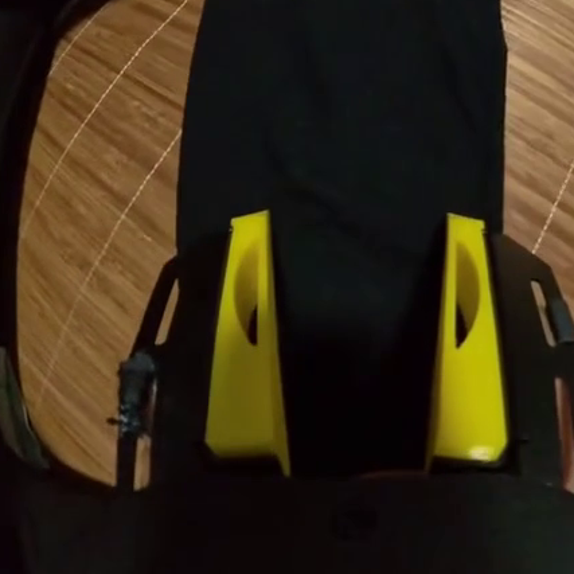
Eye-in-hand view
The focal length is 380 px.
**What distance is pixel (418, 210) from the camera at?
1. 20.9 cm 2. 30.3 cm**
2

**Which is the more distant of pixel (94, 195) and pixel (406, 100)?
1. pixel (406, 100) 2. pixel (94, 195)**
2

**Depth of pixel (96, 375) from the viewer?
1. 9.2 cm 2. 18.6 cm 3. 76.7 cm 4. 37.8 cm**
4

**I want to know how far pixel (334, 63) is from the camera.
1. 17.8 cm 2. 32.1 cm**
2

